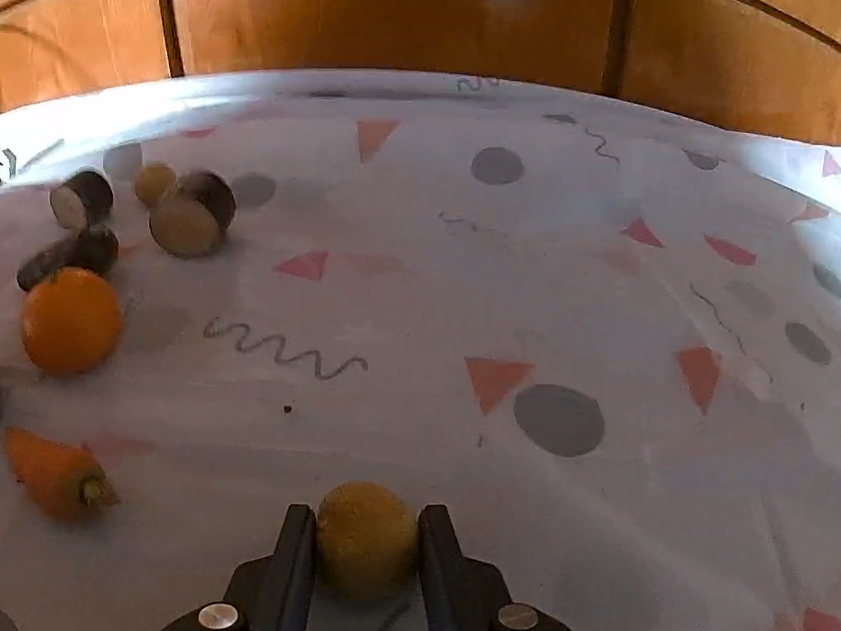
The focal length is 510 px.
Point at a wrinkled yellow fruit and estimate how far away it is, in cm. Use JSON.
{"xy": [365, 525], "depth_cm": 10.6}
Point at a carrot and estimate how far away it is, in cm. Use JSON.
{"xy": [63, 477], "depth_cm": 11.9}
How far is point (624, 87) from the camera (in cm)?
34.4
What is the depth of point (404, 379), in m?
0.17
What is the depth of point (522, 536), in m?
0.12
